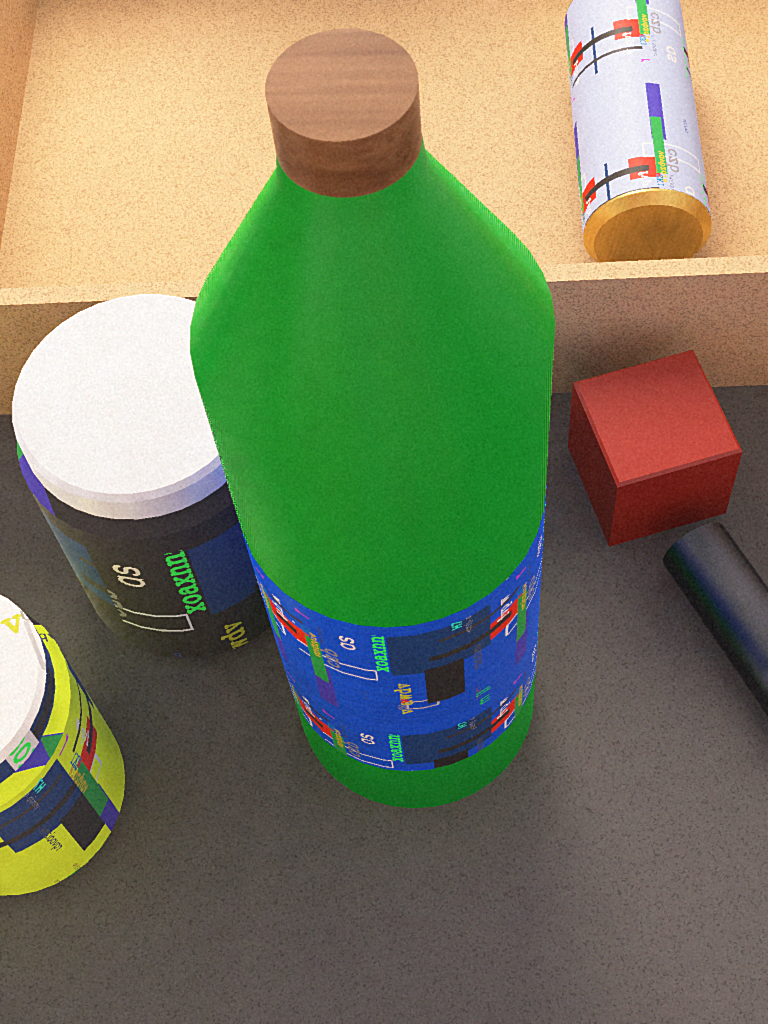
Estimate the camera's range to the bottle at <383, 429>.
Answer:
Around 0.331 m.
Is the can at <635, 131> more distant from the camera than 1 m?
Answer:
no
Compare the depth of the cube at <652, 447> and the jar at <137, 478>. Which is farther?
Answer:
Probably the cube.
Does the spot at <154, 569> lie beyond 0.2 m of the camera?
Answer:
yes
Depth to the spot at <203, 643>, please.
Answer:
Approximately 0.559 m.
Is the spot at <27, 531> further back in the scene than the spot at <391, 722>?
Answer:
yes
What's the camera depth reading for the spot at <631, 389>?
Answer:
Around 0.564 m.
